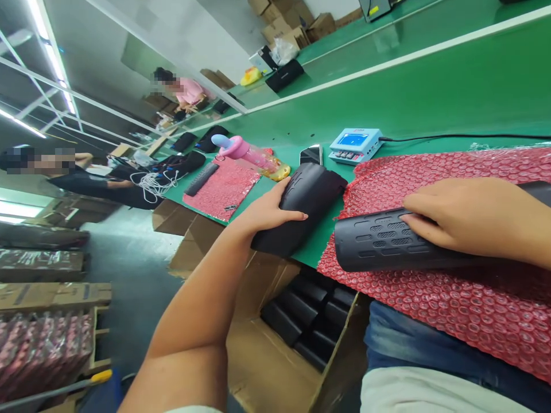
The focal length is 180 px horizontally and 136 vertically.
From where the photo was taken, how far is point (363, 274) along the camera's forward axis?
255 mm

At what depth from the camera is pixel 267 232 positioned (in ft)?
1.111

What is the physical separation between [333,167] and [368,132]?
0.131 metres

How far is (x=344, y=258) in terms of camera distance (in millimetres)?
202

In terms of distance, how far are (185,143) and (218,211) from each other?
5.106 ft

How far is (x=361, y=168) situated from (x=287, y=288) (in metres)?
0.850

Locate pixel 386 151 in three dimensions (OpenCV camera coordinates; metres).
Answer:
(0.229, -0.161, 0.338)

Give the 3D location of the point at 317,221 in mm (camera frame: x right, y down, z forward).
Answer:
(77, 37, 340)

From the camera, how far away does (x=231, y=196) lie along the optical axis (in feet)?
2.429

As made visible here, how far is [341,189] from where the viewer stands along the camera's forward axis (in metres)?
0.336

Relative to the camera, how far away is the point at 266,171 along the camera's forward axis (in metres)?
0.543

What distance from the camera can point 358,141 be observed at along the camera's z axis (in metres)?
0.345

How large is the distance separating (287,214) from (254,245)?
10.4 cm

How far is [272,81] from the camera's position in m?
1.090

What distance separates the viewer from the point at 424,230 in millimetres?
123

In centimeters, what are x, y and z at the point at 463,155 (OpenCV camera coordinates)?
(28.8, -11.0, 20.7)

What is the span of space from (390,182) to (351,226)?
0.551 ft

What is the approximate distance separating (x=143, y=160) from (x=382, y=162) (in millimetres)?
2516
